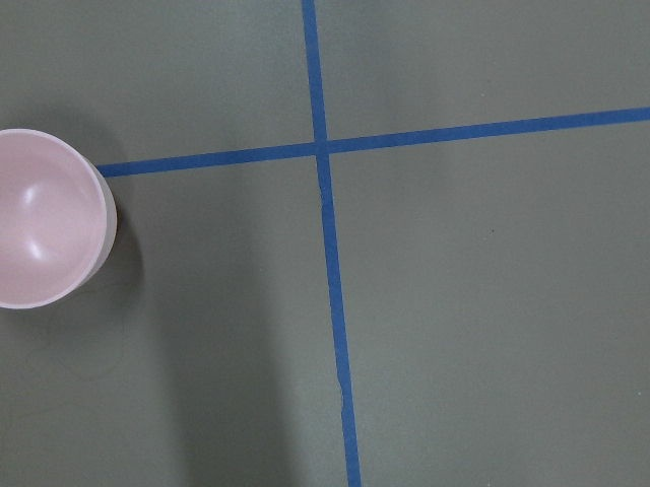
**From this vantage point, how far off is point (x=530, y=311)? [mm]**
367

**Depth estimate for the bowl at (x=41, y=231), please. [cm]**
36.5

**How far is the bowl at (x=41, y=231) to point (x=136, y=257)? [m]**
0.075

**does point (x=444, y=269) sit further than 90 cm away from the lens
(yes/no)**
no

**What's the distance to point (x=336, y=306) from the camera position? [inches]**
14.5

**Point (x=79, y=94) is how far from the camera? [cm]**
37.0

